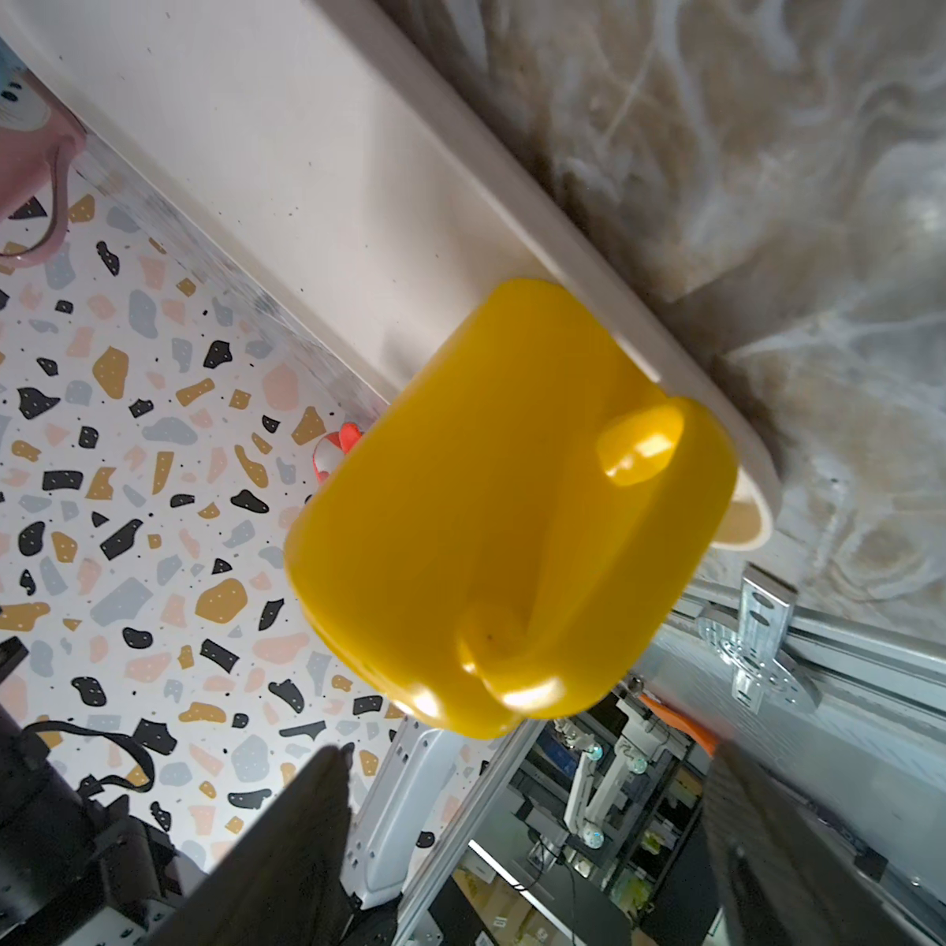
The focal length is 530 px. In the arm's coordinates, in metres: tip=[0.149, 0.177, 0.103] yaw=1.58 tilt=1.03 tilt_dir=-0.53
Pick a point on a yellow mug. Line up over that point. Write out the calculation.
Yellow mug: pixel (500, 506)
Spot straight below the gripper: (790, 396)
Offset right in the picture ≈ -0.033 m
Offset up in the picture ≈ -0.007 m
Picture right, in the arm's axes = (cos(yaw), sin(yaw)) = (cos(1.58), sin(1.58)) = (-0.009, 1.000)
Picture up, in the arm's axes = (-sin(yaw), cos(yaw)) = (-1.000, -0.009)
Move = offset right * picture right + offset up * picture up = -0.033 * (-0.009, 1.000) + (-0.007) * (-1.000, -0.009) = (0.007, -0.033) m
Goal = tip + move = (0.149, 0.177) + (0.007, -0.033) = (0.156, 0.144) m
Distance to move = sqrt(0.007^2 + (-0.033)^2) = 0.034 m
Lined up to begin with (within 0.02 m)? 0.034 >= 0.02, so no
